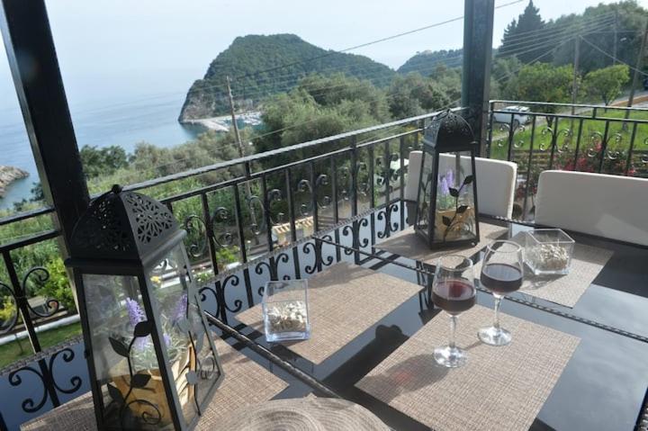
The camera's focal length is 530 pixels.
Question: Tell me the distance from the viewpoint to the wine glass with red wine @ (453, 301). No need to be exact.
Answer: 0.91 m

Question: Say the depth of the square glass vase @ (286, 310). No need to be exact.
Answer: 1.04 m

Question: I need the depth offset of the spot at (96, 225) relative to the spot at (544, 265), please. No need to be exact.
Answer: -0.38 m

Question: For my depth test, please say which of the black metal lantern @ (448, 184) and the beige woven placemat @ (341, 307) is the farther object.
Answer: the black metal lantern

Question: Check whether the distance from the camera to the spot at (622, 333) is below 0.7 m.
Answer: no

